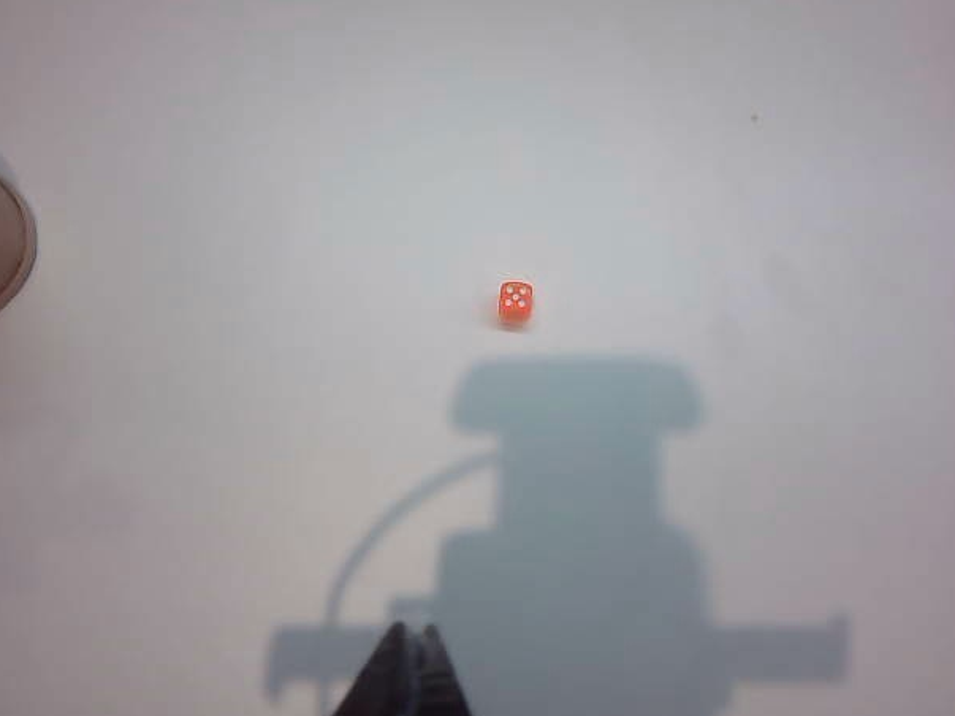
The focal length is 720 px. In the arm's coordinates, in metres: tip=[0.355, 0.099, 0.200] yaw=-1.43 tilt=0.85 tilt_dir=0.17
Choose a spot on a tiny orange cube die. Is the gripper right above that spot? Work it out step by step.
Tiny orange cube die: pixel (515, 300)
Where the gripper would land: (473, 587)
Gap right in the picture ≈ 0.014 m
Gap up in the picture ≈ 0.101 m
Picture right, in the arm's axes = (cos(yaw), sin(yaw)) = (cos(-1.43), sin(-1.43)) = (0.140, -0.990)
Picture up, in the arm's axes = (-sin(yaw), cos(yaw)) = (0.990, 0.140)
Move = gap right * picture right + gap up * picture up = 0.014 * (0.140, -0.990) + 0.101 * (0.990, 0.140) = (0.102, 0.000) m
Target = tip + move = (0.355, 0.099) + (0.102, 0.000) = (0.457, 0.099) m
Length of the move = sqrt(0.102^2 + 0.000^2) = 0.102 m
Lined up (within 0.02 m)? 0.102 >= 0.02, so no
